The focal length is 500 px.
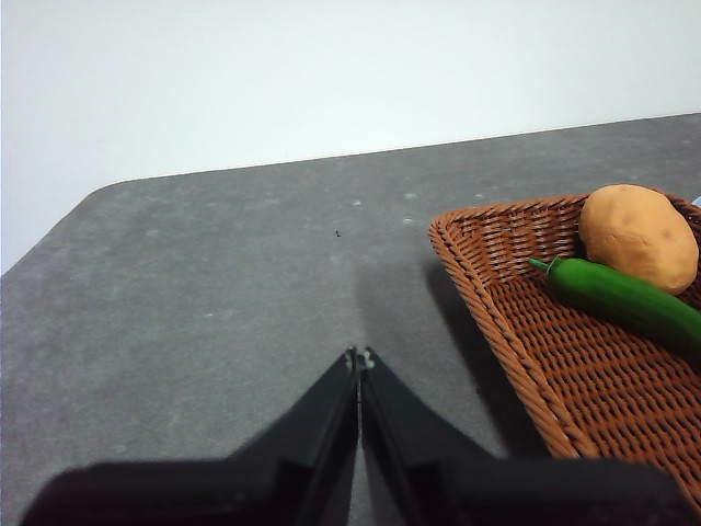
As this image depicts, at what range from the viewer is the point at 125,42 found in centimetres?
66.9

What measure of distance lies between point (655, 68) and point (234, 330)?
2.536 ft

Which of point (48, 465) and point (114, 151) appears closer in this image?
point (48, 465)

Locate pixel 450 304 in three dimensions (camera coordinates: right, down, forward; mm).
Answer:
(73, 32, 395)

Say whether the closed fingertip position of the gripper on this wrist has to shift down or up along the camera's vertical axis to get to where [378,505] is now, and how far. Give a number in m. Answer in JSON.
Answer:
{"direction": "down", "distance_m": 0.019}

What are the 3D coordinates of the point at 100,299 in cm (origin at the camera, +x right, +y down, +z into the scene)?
(-23.2, 3.2, 45.0)

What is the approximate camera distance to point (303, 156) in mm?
774

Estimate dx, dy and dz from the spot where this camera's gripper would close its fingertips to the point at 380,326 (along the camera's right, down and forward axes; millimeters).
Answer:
(16, 18, 255)

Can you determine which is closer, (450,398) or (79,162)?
(450,398)

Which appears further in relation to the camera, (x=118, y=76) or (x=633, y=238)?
(x=118, y=76)

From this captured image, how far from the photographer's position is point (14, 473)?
28.2cm

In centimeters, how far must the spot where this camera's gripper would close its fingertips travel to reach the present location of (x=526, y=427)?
19.2

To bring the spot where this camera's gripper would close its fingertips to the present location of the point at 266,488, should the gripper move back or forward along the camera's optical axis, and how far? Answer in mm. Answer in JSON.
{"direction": "back", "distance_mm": 70}

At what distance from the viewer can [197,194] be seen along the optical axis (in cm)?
68.2

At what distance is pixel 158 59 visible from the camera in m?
0.68

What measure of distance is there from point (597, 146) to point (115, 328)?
2.133ft

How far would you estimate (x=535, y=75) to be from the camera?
762 mm

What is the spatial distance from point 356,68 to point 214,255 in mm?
377

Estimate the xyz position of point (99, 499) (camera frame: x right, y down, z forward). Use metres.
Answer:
(-0.027, 0.024, 0.052)

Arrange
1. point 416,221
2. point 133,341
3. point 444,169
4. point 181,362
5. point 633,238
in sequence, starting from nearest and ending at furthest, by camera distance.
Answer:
1. point 633,238
2. point 181,362
3. point 133,341
4. point 416,221
5. point 444,169

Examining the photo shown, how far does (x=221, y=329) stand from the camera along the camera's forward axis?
0.39m

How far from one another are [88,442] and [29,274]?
0.29 meters

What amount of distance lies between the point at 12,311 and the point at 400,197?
1.347 feet

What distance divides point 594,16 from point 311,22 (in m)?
0.41

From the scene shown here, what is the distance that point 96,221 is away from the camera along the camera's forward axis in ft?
2.04

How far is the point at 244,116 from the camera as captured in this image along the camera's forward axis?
2.406ft

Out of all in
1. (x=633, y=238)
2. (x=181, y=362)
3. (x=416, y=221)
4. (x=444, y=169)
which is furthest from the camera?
(x=444, y=169)
